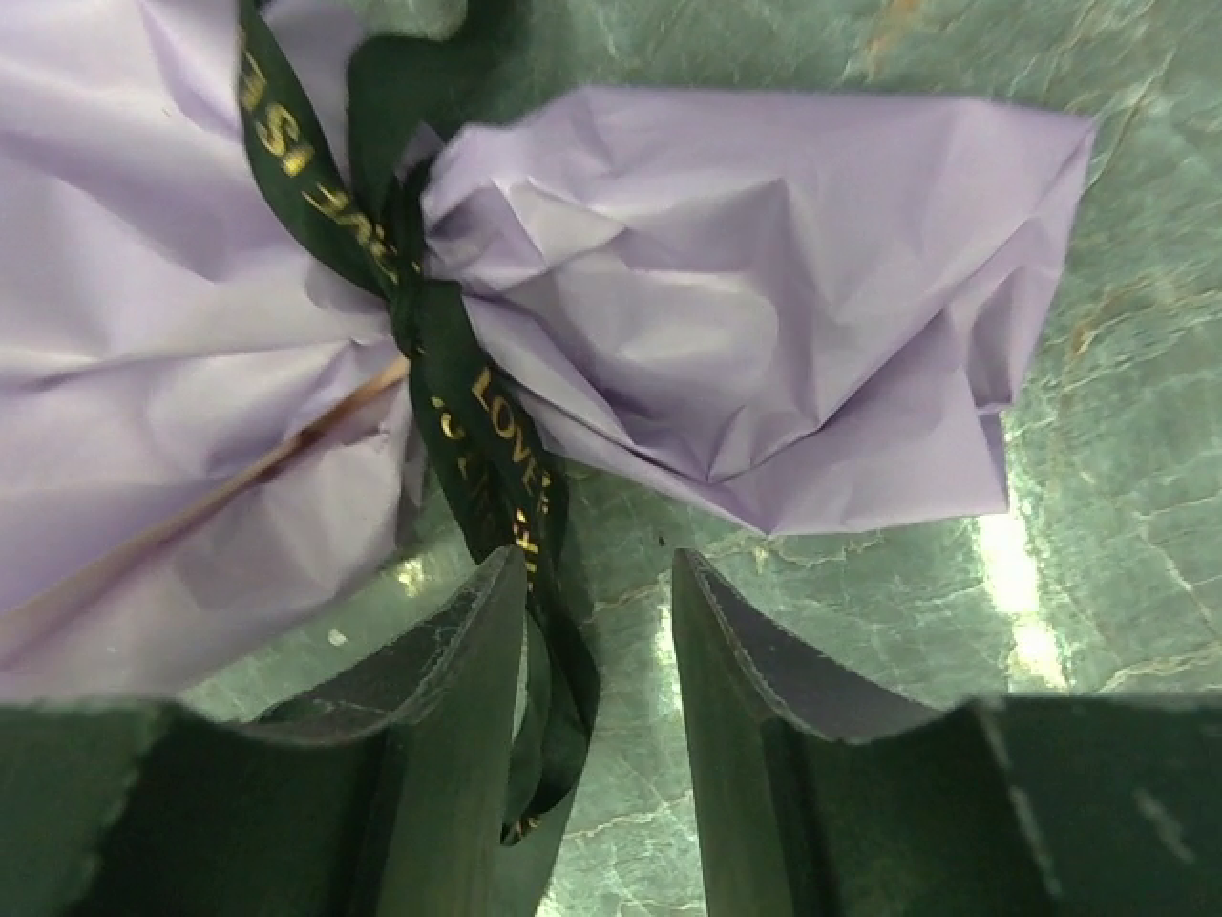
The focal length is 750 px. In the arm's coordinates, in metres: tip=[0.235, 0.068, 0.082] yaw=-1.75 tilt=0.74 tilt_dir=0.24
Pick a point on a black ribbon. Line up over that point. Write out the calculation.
Black ribbon: at (363, 224)
Spot straight below the gripper: (685, 486)
Error right in the image ≈ -0.059 m
Error up in the image ≈ 0.069 m
Image right, in the arm's axes = (cos(yaw), sin(yaw)) = (cos(-1.75), sin(-1.75)) = (-0.178, -0.984)
Image up, in the arm's axes = (-sin(yaw), cos(yaw)) = (0.984, -0.178)
Move = error right × image right + error up × image up = -0.059 × (-0.178, -0.984) + 0.069 × (0.984, -0.178) = (0.078, 0.046) m
Target = tip + move = (0.235, 0.068) + (0.078, 0.046) = (0.313, 0.114) m
Distance to move = √(0.078² + 0.046²) = 0.091 m
Lined up already (within 0.02 m)? 0.091 ≥ 0.02, so no
